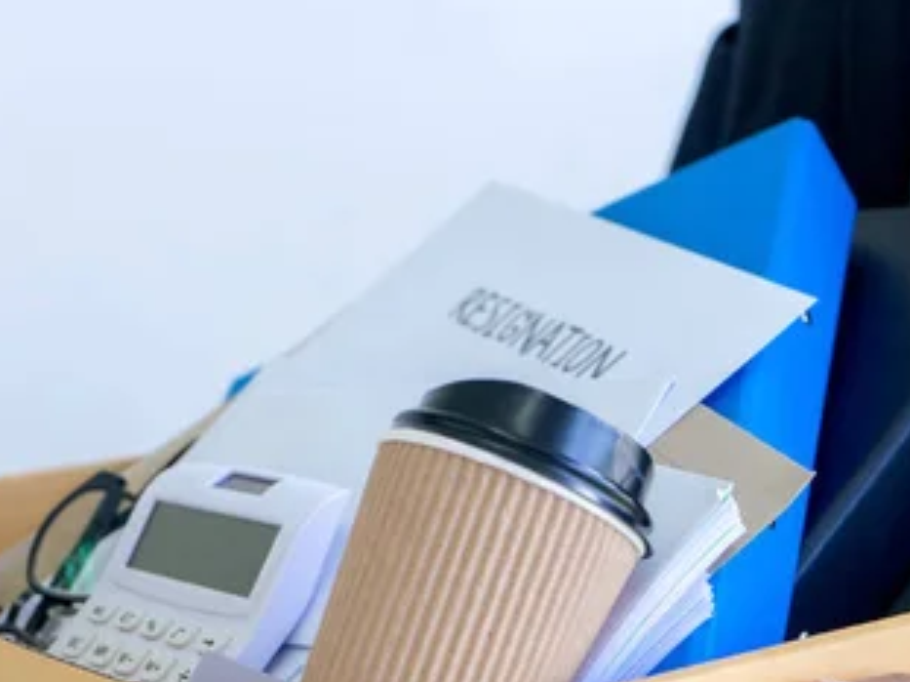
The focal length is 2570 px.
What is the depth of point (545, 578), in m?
0.853
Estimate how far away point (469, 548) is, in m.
0.853
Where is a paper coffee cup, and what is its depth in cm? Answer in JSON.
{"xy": [478, 563], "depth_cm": 85.3}
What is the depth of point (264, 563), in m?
1.015
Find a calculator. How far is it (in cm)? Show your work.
Location: (206, 575)
Edges: (62, 660), (346, 490)
Size in the image = √((346 − 62)² + (660 − 490)²) = 331 px
True size ≈ 13.4 cm
Depth = focal length × true size ÷ size in the image = 2570 × 13.4 ÷ 331 = 104.0 cm
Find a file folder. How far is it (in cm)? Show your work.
Location: (788, 379)
Edges: (759, 648), (765, 133)
Size in the image = √((765 − 759)² + (648 − 133)²) = 515 px
True size ≈ 22.5 cm
Depth = focal length × true size ÷ size in the image = 2570 × 22.5 ÷ 515 = 112.3 cm
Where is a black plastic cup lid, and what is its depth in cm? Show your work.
Location: (542, 443)
Edges: (428, 393), (645, 487)
Size in the image = √((645 − 428)² + (487 − 393)²) = 236 px
True size ≈ 7.8 cm
Depth = focal length × true size ÷ size in the image = 2570 × 7.8 ÷ 236 = 84.9 cm
